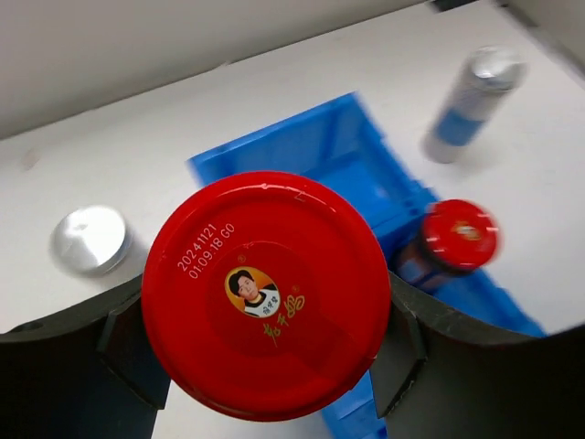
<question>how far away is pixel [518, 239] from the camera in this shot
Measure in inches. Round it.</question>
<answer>18 in.</answer>
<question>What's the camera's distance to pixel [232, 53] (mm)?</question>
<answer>588 mm.</answer>
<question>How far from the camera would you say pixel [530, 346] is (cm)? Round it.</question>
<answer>4 cm.</answer>
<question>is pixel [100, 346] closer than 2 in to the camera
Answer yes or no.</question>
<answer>No.</answer>
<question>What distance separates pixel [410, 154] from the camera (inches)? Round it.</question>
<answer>20 in.</answer>
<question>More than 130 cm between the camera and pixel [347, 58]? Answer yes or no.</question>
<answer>No.</answer>
